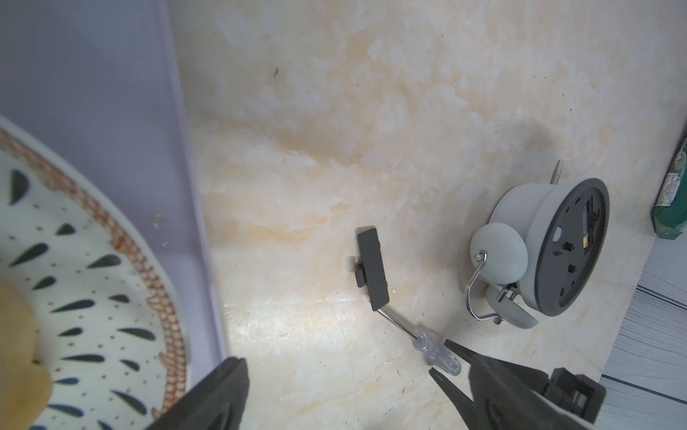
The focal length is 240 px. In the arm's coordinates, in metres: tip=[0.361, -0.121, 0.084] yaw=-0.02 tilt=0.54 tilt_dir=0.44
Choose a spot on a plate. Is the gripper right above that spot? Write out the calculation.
Plate: pixel (79, 263)
Going straight down, the gripper lands at: (299, 285)
Offset right in the image: about -0.089 m
Offset up in the image: about 0.035 m
Image right, in the arm's axes = (cos(yaw), sin(yaw)) = (cos(-0.02), sin(-0.02)) = (1.000, -0.020)
Image up, in the arm's axes = (-sin(yaw), cos(yaw)) = (0.020, 1.000)
Move = offset right * image right + offset up * image up = -0.089 * (1.000, -0.020) + 0.035 * (0.020, 1.000) = (-0.088, 0.037) m
Goal = tip + move = (0.361, -0.121) + (-0.088, 0.037) = (0.273, -0.084) m
Length of the move = sqrt((-0.088)^2 + 0.037^2) = 0.095 m
Lined up (within 0.02 m)? 0.095 >= 0.02, so no
